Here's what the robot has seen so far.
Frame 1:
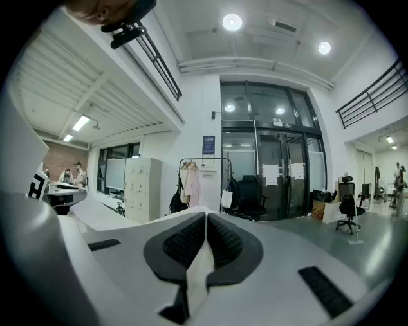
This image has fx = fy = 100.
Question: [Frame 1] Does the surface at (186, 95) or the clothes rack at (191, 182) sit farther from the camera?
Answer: The surface at (186, 95)

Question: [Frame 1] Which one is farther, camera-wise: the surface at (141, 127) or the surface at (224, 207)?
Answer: The surface at (141, 127)

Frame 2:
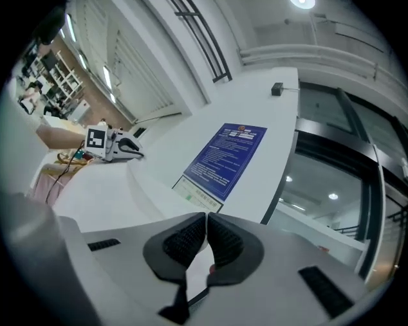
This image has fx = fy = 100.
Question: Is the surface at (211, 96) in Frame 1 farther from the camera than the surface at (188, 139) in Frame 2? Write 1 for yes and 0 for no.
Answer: 1

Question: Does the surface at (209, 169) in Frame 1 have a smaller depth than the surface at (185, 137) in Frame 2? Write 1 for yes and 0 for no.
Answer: 0

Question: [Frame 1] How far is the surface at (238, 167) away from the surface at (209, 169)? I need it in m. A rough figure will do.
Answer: Roughly 0.8 m

